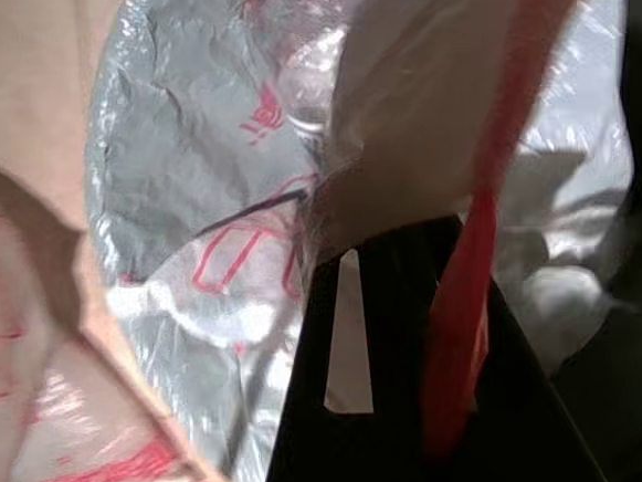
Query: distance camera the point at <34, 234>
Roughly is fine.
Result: 0.59 m
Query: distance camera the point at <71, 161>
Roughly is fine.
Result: 0.57 m
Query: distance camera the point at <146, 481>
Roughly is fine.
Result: 0.58 m
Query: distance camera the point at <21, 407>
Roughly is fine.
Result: 0.53 m
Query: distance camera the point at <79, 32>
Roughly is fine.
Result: 0.55 m
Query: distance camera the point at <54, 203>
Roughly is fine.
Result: 0.58 m
